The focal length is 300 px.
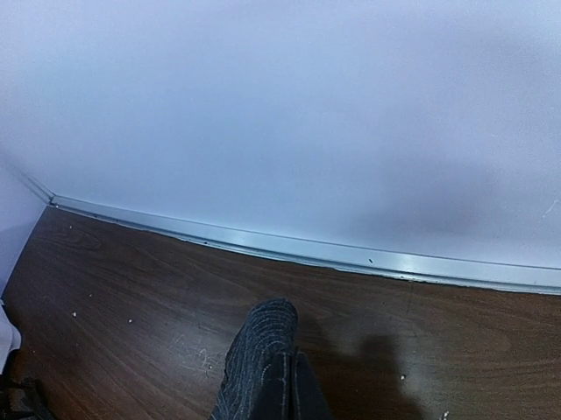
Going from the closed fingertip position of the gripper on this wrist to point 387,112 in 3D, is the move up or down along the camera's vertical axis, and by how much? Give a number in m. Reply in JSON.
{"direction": "up", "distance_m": 0.113}

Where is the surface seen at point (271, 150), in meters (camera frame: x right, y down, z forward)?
(-0.011, -0.046, 0.236)

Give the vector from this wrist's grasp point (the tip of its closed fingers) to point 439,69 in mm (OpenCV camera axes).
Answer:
(81, -128, 40)

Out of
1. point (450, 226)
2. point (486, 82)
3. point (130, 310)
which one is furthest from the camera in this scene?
point (130, 310)

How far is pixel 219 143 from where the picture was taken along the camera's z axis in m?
0.249

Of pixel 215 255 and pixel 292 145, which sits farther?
pixel 215 255

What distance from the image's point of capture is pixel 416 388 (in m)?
0.221

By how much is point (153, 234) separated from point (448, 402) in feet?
1.429

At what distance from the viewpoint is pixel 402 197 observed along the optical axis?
0.229m

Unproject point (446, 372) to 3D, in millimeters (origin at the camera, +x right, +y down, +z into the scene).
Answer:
(151, 154, 220)

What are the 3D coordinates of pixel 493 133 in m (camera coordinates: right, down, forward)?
(0.129, -0.046, 0.148)

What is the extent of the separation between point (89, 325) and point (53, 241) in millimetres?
273

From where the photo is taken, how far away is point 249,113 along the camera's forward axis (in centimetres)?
20.8

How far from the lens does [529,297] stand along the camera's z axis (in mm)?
227

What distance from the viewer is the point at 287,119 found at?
0.660ft

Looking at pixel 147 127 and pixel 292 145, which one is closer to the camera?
pixel 292 145

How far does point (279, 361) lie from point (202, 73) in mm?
183

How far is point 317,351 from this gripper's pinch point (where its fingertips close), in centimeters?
20.1

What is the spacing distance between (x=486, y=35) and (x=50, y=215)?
824 mm

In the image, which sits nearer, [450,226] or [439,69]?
[439,69]

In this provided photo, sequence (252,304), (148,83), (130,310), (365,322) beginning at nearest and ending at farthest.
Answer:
(148,83)
(365,322)
(252,304)
(130,310)

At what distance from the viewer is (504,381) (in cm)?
19.3

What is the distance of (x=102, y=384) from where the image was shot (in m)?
0.300

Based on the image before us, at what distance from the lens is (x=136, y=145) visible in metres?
0.294

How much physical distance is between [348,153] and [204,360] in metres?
0.263

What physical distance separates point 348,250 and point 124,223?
0.372 m

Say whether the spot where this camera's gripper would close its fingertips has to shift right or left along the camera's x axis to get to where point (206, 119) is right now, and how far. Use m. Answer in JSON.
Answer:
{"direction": "left", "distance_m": 0.064}
